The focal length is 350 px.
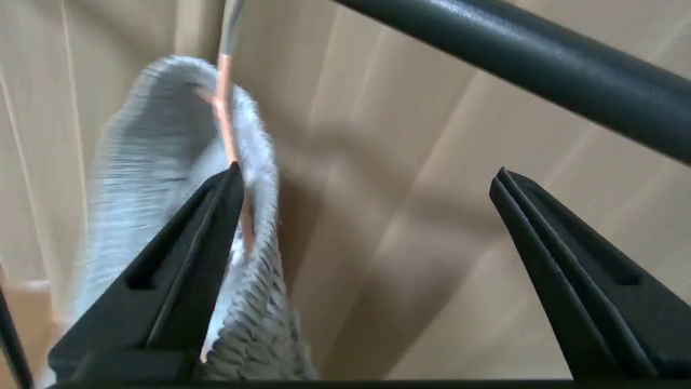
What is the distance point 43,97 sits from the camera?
50.5cm

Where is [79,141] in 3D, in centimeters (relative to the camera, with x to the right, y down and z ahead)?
(-43.3, -9.4, 56.2)

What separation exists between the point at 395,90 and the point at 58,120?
524 millimetres

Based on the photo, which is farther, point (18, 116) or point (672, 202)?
point (18, 116)

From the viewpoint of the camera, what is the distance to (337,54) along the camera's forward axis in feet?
1.193

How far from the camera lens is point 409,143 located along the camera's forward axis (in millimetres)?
390

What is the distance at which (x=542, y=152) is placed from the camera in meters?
0.349

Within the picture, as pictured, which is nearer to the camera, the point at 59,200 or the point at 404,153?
the point at 404,153

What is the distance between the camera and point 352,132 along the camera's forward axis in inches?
15.97

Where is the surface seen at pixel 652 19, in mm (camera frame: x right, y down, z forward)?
(240, -139, 268)

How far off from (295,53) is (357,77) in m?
0.073

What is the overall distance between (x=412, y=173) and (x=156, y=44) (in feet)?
1.140

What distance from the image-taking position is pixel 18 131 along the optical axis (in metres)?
0.527

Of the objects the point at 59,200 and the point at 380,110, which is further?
the point at 59,200

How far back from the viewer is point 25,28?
446 mm

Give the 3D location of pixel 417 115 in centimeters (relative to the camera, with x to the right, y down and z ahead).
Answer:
(7.7, -8.8, 37.0)

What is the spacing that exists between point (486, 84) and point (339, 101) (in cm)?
15.3

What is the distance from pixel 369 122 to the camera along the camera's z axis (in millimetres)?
392

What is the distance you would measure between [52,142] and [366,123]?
0.520 meters

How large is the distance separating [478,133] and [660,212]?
19.9 centimetres

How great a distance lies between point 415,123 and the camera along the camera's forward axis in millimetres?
375
